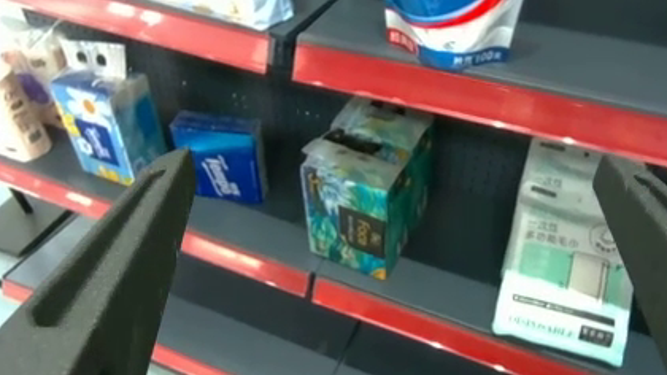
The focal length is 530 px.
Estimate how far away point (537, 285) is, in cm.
72.4
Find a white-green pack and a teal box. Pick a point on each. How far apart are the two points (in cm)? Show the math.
White-green pack: pixel (562, 305), depth: about 71.3 cm
Teal box: pixel (108, 112), depth: about 80.5 cm
Difference in the image plane: about 72.0 cm
Depth difference = 80.5 - 71.3 = 9.2 cm
Straight-line distance = sqrt(difference in the image plane^2 + depth difference^2) = sqrt(72.0^2 + 9.2^2) = 72.6 cm
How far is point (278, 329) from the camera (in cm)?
110.7
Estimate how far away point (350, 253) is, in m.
0.78
